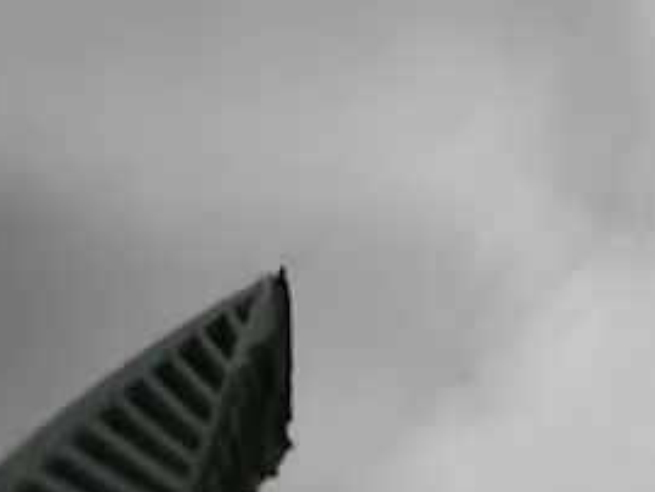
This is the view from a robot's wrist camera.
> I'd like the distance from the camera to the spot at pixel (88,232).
Approx. 16.0 centimetres
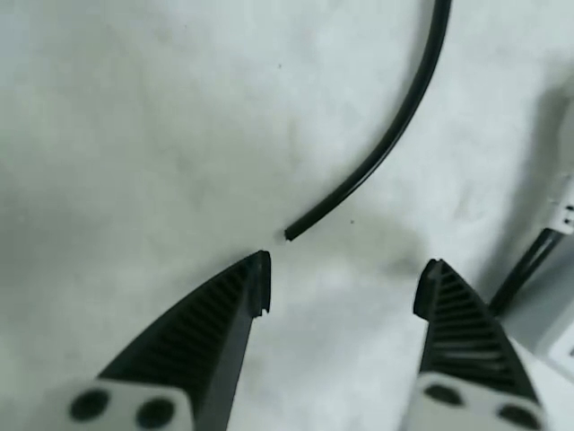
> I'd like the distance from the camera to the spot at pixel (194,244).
Approx. 12.5 centimetres
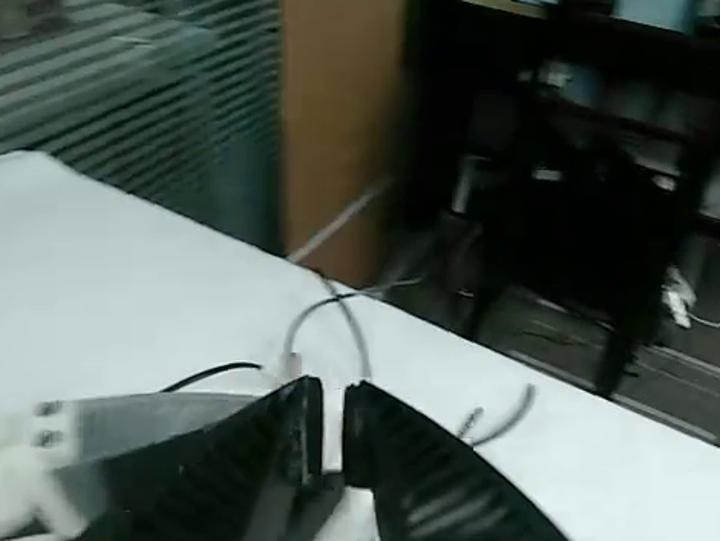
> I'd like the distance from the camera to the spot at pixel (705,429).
Approx. 148.1 centimetres
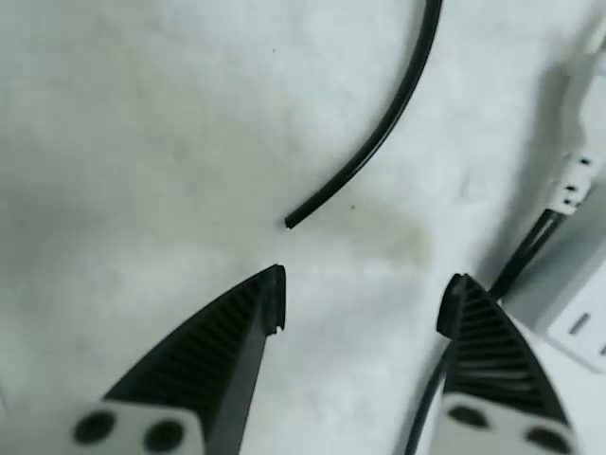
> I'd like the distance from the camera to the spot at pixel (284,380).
Approx. 14.8 centimetres
